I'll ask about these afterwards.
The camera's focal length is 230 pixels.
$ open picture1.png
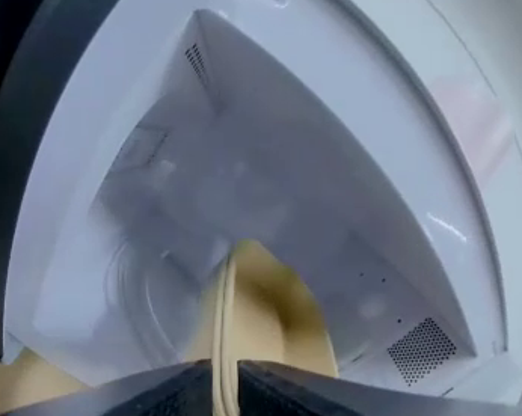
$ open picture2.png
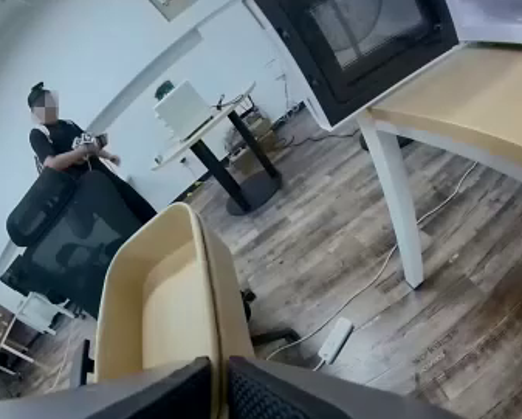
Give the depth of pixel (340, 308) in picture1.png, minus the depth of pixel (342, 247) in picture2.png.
-88.2 centimetres
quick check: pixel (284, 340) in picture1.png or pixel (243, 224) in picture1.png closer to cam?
Pixel (284, 340) in picture1.png
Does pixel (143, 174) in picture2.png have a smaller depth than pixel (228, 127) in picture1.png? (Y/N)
N
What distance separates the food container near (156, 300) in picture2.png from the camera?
Approximately 18.5 centimetres
